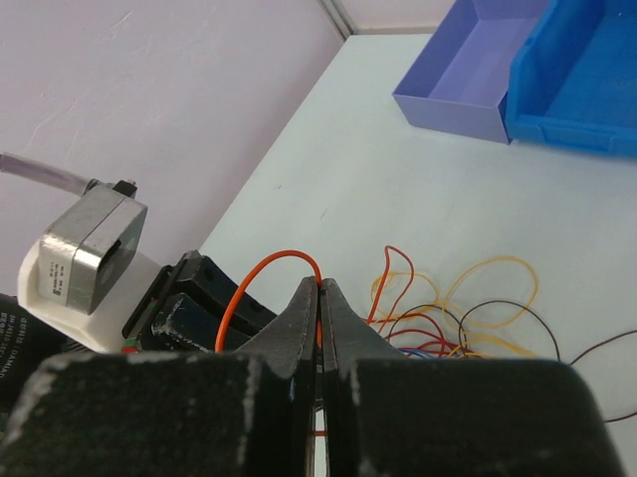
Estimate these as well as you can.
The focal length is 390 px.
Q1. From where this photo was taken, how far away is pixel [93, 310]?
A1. 17.4 centimetres.

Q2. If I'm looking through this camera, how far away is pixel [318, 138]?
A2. 73.9 centimetres.

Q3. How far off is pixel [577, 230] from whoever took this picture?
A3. 41.5 centimetres.

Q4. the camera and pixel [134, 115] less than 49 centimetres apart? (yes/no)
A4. No.

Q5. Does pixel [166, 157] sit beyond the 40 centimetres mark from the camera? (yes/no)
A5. Yes.

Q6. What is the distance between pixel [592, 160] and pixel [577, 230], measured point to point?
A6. 9.0 centimetres.

